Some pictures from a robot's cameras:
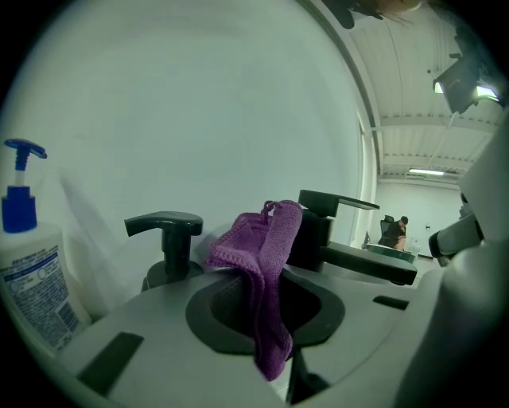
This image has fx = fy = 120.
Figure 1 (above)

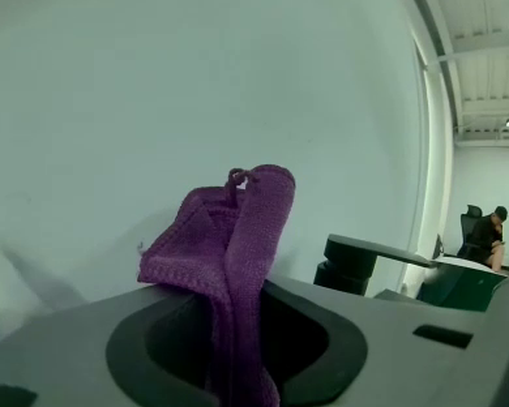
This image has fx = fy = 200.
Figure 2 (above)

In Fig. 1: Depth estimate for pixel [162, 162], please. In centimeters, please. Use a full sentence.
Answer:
Pixel [162, 162] appears at a camera distance of 9.3 centimetres.
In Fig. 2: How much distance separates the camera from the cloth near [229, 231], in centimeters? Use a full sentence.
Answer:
The camera's distance to the cloth near [229, 231] comes out to 10.7 centimetres.
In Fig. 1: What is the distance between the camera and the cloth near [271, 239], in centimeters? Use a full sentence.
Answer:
From where the picture was taken, the cloth near [271, 239] is about 9.3 centimetres away.
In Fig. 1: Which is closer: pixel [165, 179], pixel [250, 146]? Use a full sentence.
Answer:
Measured from the camera, the closer of pixel [165, 179] and pixel [250, 146] is pixel [165, 179].
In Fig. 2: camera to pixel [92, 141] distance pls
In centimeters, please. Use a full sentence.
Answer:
Pixel [92, 141] lies at roughly 9.8 centimetres from the camera.
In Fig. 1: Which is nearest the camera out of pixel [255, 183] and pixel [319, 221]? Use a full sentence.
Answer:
Of pixel [255, 183] and pixel [319, 221], the one in front from the camera's view is pixel [319, 221].
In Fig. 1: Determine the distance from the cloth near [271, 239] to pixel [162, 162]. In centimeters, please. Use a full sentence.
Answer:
The distance from the cloth near [271, 239] to pixel [162, 162] is 12.2 centimetres.
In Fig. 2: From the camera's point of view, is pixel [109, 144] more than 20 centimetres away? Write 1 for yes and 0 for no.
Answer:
0
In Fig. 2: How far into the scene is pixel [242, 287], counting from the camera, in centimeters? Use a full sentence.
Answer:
The distance between the lens and pixel [242, 287] is 9.0 centimetres.
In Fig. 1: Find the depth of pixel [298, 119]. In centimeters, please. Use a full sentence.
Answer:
The camera is separated from pixel [298, 119] by 20.9 centimetres.
